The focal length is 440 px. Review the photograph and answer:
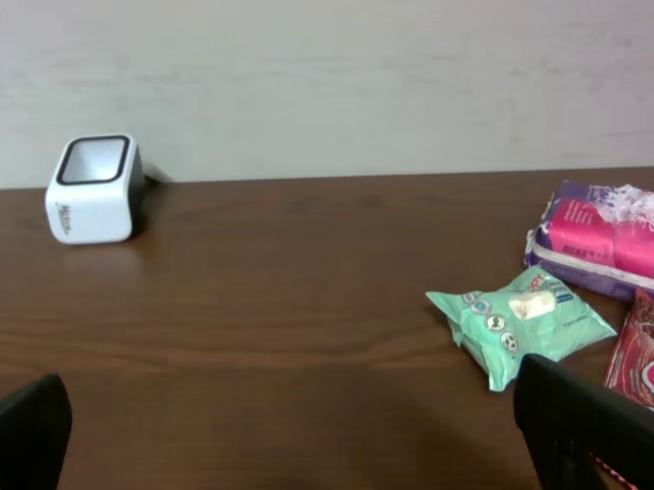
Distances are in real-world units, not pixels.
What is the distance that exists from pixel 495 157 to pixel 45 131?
0.601 m

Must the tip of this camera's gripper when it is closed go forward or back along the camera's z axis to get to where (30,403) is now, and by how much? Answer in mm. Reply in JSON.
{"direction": "back", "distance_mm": 17}

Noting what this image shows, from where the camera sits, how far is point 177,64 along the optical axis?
518mm

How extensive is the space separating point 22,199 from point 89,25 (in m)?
0.250

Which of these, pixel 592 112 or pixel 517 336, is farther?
pixel 592 112

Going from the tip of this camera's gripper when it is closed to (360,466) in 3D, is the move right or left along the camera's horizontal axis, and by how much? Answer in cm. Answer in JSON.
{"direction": "right", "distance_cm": 2.9}

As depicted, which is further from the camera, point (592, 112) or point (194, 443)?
point (592, 112)

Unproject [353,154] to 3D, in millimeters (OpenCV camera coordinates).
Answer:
(34, -121, 599)

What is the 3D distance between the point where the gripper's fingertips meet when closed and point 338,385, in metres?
0.227

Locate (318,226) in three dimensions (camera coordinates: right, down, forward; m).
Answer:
(-0.011, -0.021, 0.505)

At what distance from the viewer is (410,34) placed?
52.6 centimetres

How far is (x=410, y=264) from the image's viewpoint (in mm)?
442

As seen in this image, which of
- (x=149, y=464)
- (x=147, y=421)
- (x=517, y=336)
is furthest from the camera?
(x=517, y=336)

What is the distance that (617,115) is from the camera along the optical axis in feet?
1.978

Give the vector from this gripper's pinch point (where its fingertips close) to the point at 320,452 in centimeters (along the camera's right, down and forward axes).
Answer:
(0.6, 9.1, 17.2)

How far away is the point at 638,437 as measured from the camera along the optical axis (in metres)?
0.068

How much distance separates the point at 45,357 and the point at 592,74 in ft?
2.184

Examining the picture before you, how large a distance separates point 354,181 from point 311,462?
16.29 inches

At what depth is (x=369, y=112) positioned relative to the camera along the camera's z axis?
22.48 inches

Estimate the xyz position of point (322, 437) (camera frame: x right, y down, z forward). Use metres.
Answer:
(-0.003, 0.120, 0.276)

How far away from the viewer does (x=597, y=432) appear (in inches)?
3.00

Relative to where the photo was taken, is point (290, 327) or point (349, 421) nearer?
point (349, 421)

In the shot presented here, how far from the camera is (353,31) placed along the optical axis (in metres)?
0.518

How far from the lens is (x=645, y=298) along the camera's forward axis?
14.57 inches

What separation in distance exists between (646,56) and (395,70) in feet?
0.979

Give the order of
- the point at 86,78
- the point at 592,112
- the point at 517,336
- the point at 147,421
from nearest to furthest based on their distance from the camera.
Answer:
the point at 147,421 → the point at 517,336 → the point at 86,78 → the point at 592,112

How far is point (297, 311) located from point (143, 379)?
0.135 meters
